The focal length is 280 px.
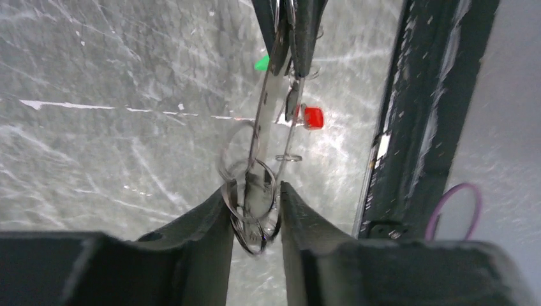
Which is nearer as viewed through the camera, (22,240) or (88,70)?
(22,240)

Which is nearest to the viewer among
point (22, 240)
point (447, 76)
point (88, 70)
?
point (22, 240)

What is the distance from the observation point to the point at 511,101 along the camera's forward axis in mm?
384

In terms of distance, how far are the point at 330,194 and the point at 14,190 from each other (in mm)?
407

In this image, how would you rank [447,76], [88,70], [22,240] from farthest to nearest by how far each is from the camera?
[447,76]
[88,70]
[22,240]

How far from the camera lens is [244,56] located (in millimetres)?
325

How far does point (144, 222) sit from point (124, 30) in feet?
0.79

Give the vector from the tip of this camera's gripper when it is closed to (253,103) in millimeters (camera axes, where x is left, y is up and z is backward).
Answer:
(14, 81, -193)

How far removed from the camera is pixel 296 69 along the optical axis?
121mm

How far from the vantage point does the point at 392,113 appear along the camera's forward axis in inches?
14.54

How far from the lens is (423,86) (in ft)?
1.19

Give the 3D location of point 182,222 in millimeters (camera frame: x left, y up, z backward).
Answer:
(28, -22, -89)

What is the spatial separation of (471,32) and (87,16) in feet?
1.50

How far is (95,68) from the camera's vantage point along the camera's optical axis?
30.8 cm

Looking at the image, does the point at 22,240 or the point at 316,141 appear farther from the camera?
the point at 316,141

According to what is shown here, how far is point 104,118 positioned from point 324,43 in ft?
0.91

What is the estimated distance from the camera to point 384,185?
1.312ft

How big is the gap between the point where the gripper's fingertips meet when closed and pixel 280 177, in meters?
0.23

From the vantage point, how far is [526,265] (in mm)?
485

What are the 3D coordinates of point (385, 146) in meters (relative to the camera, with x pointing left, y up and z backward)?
(-0.161, 0.012, -0.383)

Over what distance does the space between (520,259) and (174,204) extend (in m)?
0.59

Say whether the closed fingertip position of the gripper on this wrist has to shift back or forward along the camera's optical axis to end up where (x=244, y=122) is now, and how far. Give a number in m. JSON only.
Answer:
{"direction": "forward", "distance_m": 0.197}

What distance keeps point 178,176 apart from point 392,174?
0.30 m

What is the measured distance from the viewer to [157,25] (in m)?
0.30

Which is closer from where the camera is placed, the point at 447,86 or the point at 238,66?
the point at 238,66

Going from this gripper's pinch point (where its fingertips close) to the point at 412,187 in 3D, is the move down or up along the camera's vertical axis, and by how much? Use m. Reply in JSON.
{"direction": "down", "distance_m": 0.031}

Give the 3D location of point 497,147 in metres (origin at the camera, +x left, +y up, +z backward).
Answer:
(-0.337, 0.011, -0.403)
